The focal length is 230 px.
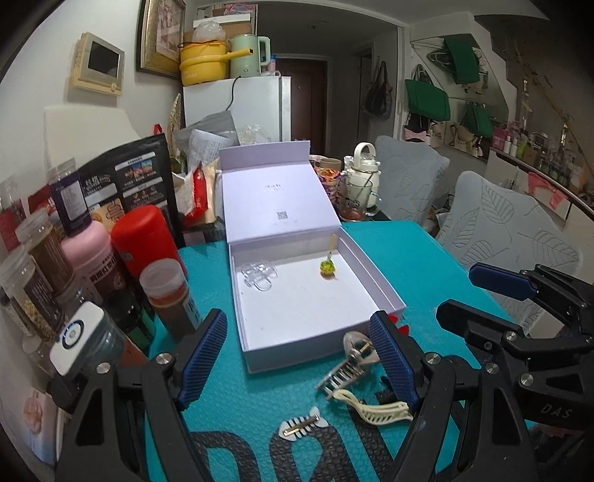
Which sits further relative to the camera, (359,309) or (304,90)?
(304,90)

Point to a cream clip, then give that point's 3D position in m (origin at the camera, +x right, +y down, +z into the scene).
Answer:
[370,410], at (0.083, 0.176, 0.197)

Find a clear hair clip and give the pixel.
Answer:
(258, 275)

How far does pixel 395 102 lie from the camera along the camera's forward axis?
5.136 feet

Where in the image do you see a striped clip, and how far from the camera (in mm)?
[301, 424], 203 mm

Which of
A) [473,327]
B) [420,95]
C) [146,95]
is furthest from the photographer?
[420,95]

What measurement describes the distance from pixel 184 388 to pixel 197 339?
0.085ft

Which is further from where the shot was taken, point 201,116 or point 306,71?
point 306,71

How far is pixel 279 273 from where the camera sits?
41.7cm

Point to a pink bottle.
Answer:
(88, 252)

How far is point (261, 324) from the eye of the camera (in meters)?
0.33

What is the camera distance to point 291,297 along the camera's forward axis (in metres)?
0.37

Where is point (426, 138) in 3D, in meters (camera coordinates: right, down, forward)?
(1.140, -0.981, 1.572)

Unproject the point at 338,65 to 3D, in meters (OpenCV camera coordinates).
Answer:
(0.675, -2.942, 2.690)

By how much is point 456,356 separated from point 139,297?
52.8 centimetres

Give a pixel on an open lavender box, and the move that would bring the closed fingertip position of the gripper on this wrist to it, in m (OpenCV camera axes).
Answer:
(371, 278), offset (0.126, 0.011, 0.231)

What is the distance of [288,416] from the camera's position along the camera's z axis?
21.4 centimetres

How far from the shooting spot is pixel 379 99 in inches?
69.03

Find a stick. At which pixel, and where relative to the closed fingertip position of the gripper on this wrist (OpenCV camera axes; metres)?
(327, 265), offset (0.056, -0.009, 0.270)

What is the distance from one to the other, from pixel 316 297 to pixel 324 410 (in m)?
0.19

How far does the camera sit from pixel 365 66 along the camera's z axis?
7.152 feet

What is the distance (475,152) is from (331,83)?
8.342 feet

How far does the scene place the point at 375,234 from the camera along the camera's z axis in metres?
0.52
